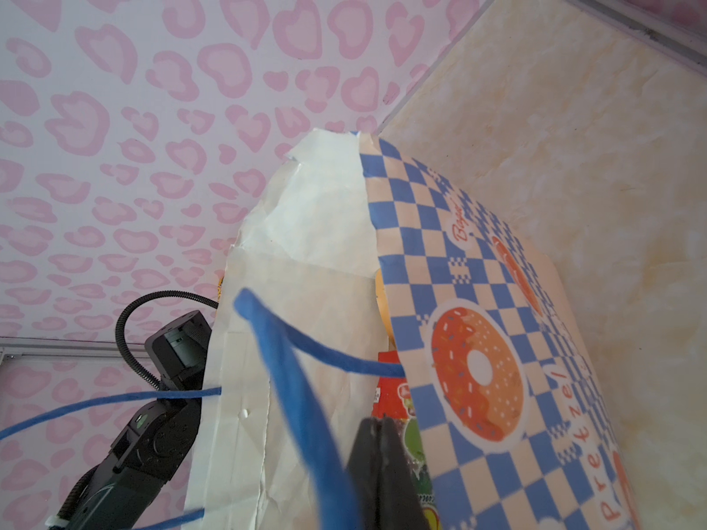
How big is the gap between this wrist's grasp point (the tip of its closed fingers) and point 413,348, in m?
0.031

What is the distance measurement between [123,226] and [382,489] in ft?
2.356

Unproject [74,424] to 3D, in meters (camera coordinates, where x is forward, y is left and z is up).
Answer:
(0.755, 0.661, -0.357)

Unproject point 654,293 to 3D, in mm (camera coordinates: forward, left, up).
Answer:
(243, -268, -24)

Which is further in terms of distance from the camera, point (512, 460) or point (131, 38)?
point (131, 38)

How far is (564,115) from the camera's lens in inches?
12.94

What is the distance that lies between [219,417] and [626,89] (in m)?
0.502

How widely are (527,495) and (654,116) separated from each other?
1.178 ft

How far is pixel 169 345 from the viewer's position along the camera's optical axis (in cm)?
37.6

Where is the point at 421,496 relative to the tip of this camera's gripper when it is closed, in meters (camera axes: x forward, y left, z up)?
(0.143, -0.050, -0.126)

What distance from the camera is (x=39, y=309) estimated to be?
0.709 metres

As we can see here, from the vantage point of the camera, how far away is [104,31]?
39.8 cm

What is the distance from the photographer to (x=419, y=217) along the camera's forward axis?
145 millimetres

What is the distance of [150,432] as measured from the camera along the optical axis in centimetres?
34.2

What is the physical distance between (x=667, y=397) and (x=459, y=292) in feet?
0.802

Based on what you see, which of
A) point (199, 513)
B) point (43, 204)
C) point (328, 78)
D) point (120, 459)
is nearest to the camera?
point (199, 513)

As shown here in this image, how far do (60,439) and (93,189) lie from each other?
0.575 metres

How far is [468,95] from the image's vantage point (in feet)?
1.410

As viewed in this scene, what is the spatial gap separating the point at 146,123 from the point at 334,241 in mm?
414

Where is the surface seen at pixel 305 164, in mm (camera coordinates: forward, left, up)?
(218, 34, 68)

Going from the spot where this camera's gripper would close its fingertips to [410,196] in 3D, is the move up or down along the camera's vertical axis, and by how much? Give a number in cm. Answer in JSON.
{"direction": "up", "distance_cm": 8.3}

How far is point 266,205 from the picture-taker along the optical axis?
254 millimetres

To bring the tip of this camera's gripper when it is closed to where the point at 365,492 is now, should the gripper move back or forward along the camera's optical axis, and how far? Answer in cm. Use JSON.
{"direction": "back", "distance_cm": 2.9}

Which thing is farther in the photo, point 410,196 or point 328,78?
point 328,78

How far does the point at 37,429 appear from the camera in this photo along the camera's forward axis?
71.5cm

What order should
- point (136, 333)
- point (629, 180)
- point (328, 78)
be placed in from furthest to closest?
point (136, 333)
point (328, 78)
point (629, 180)

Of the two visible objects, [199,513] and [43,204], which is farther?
[43,204]
